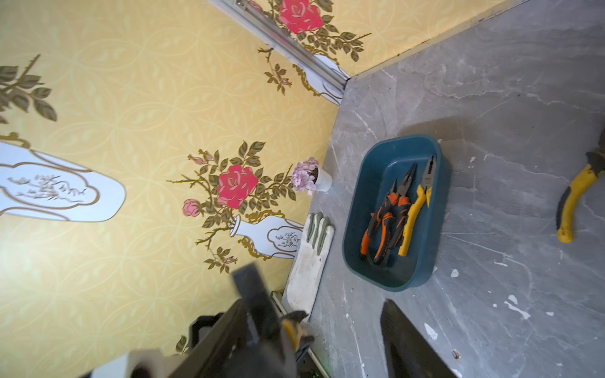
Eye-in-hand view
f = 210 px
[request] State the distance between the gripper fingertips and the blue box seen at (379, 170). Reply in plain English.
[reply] From the fingertips, the distance to the blue box seen at (379, 170) comes to 16.0 inches.
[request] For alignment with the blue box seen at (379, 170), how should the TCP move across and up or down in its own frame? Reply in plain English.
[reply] The alignment correction needed for the blue box seen at (379, 170) in the gripper's frame is 5.9 inches to the right and 3.3 inches down.
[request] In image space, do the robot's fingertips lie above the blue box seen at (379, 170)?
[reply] No.
